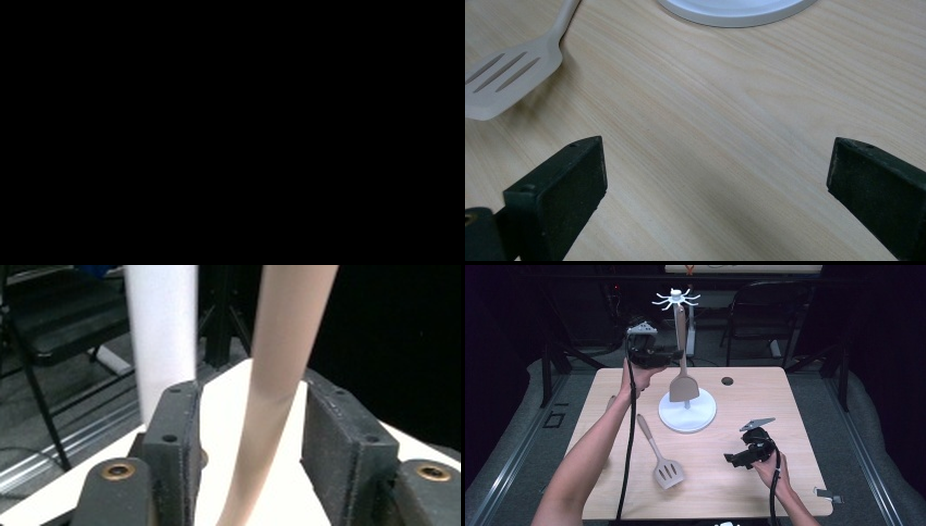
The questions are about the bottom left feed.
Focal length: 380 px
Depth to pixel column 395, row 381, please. Approx. 136 cm.
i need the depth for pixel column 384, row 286 Approx. 123 cm.
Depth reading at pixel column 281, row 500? Approx. 44 cm.
